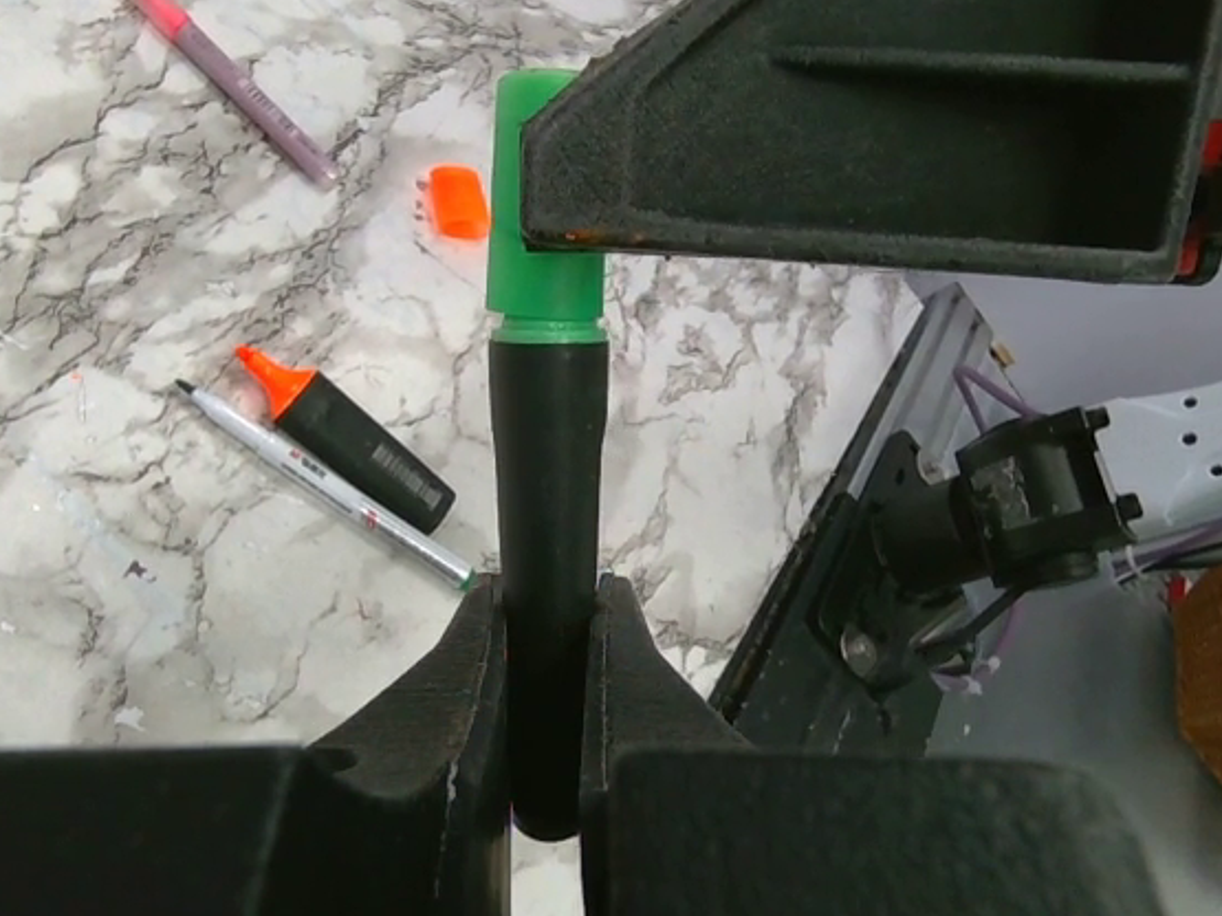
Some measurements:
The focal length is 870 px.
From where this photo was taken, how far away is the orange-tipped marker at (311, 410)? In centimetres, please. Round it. 32 cm
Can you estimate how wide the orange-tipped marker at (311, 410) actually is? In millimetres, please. 24 mm
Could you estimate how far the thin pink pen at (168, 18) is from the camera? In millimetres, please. 345 mm
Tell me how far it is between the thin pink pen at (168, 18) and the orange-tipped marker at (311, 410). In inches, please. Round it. 7 in
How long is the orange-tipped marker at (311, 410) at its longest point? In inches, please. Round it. 4 in
